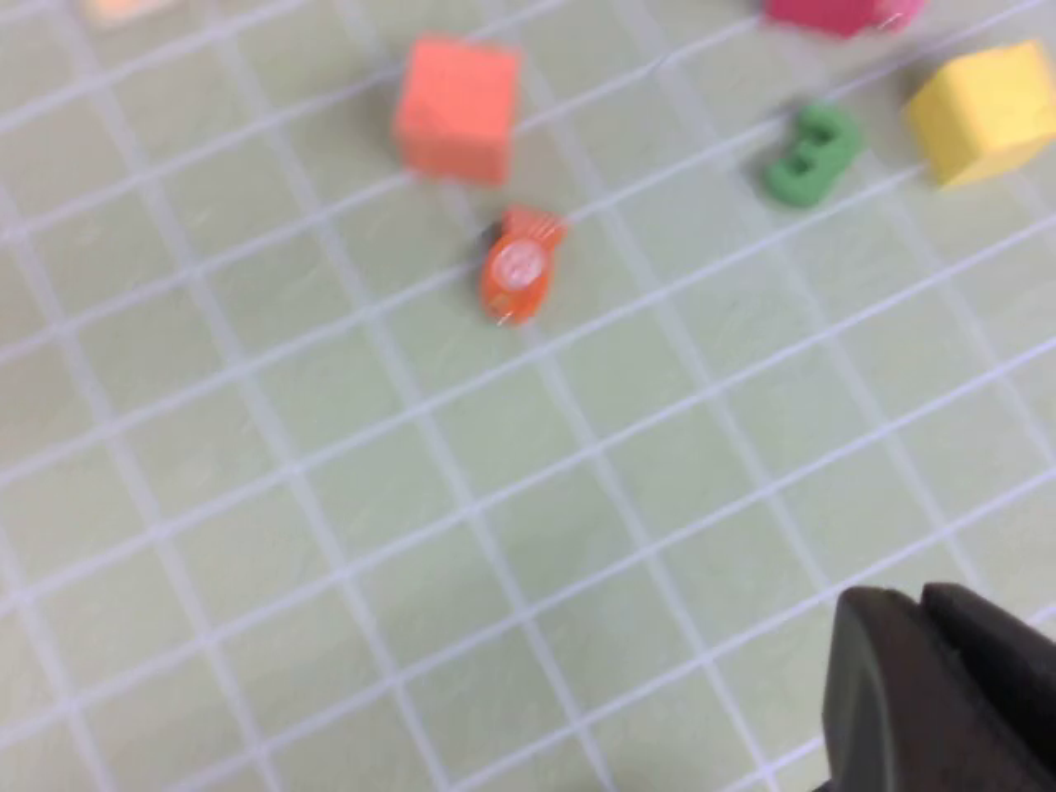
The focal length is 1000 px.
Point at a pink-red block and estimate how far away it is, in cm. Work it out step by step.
Position in the image: (459, 89)
Opposite edges: (447, 177), (465, 44)
Apparent size = sqrt((465 - 447)^2 + (177 - 44)^2) = 134 px
True size: about 4.6 cm
Distance from the camera = focal length * true size / apparent size = 1000 * 4.6 / 134 = 34.3 cm
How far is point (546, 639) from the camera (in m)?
0.338
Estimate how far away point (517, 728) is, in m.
0.331
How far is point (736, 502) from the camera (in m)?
0.352
